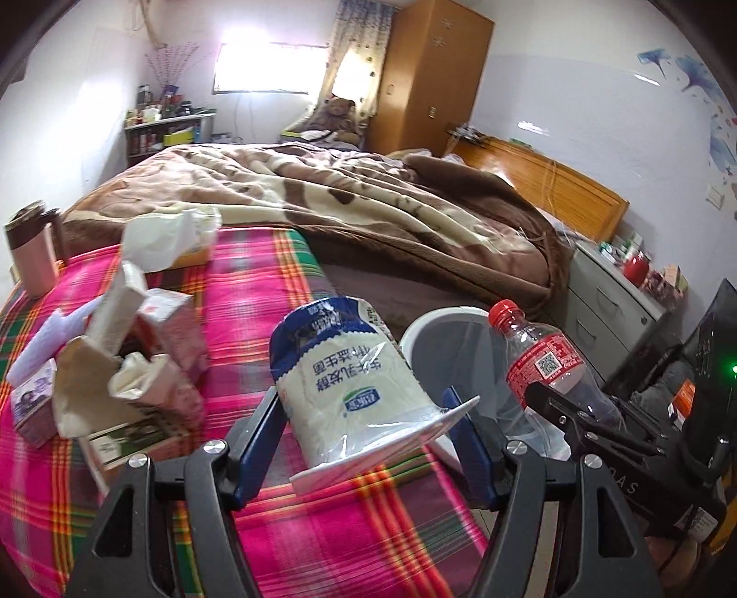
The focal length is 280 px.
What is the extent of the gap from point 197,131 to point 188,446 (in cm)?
239.5

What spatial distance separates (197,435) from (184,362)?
0.057 meters

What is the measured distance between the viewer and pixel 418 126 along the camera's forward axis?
5.554 feet

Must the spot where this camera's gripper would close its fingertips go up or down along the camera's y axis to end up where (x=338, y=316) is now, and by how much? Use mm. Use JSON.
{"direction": "up", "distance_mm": 35}

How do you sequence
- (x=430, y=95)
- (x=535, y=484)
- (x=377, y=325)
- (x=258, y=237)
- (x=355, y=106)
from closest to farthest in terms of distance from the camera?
(x=535, y=484) → (x=377, y=325) → (x=258, y=237) → (x=430, y=95) → (x=355, y=106)

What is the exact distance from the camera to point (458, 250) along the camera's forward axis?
0.715 metres

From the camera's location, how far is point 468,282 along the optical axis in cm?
62.8

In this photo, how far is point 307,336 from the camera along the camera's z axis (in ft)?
0.323

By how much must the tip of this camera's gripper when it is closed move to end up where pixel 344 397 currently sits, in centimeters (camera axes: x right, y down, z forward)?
(-0.6, -1.1, -4.8)

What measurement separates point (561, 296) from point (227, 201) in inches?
40.99

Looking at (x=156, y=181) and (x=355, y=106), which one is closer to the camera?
(x=156, y=181)

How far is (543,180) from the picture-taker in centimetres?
116.4

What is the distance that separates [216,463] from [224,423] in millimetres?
148

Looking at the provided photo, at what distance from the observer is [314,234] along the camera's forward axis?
50.2cm

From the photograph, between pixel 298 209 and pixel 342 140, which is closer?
pixel 298 209

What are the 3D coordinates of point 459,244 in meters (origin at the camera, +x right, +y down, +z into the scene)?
(0.261, -0.200, 0.732)

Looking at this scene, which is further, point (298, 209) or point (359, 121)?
point (359, 121)

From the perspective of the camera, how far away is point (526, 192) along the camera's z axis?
1.278 m

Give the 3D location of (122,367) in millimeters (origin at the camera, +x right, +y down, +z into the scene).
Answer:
(-150, 31, 127)

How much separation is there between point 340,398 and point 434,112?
2241 millimetres

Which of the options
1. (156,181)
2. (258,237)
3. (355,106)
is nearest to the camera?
(258,237)

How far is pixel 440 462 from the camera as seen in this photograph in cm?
20.6

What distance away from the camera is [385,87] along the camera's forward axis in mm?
1822

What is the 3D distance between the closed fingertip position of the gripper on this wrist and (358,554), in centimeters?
11.9

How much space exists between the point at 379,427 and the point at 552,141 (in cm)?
183.0

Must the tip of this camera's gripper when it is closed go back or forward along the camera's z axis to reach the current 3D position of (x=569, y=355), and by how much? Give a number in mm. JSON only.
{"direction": "forward", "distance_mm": 26}

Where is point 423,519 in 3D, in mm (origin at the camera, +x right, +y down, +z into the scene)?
(42, 145, 164)
